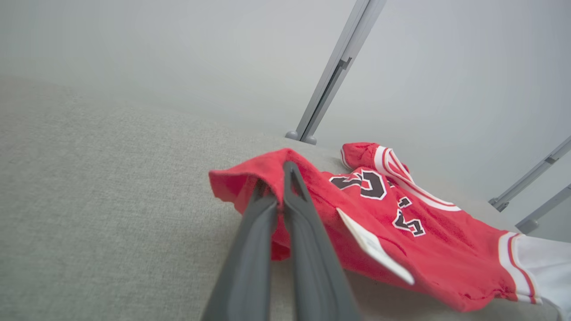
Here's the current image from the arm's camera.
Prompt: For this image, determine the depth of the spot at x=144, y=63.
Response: It's about 54 centimeters away.

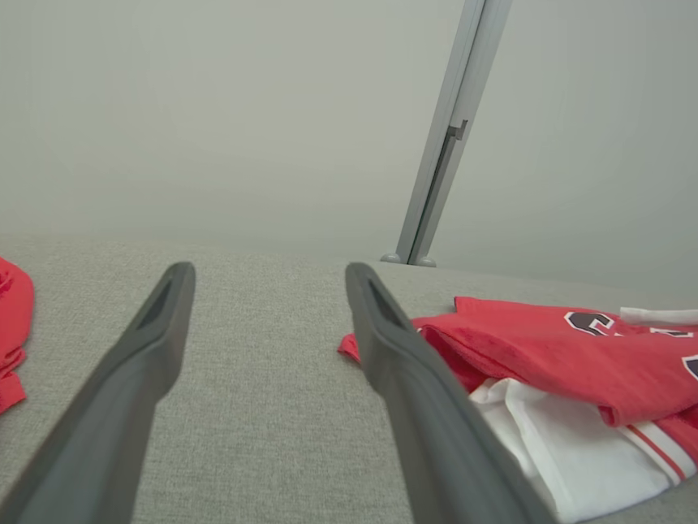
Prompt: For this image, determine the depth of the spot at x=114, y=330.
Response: It's about 27 centimeters away.

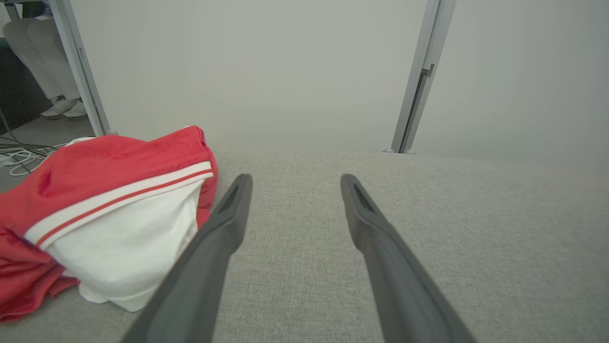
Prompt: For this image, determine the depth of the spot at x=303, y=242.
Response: It's about 24 centimeters away.

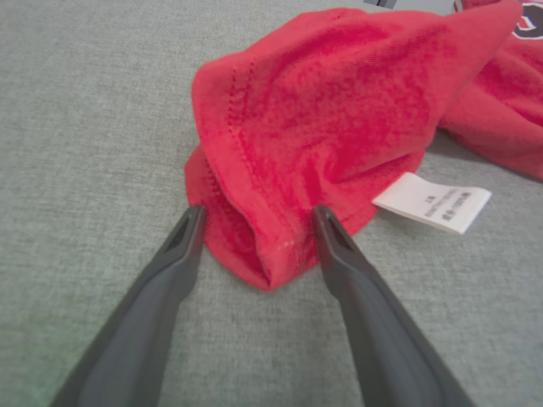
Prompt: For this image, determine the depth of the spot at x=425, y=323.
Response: It's about 10 centimeters away.

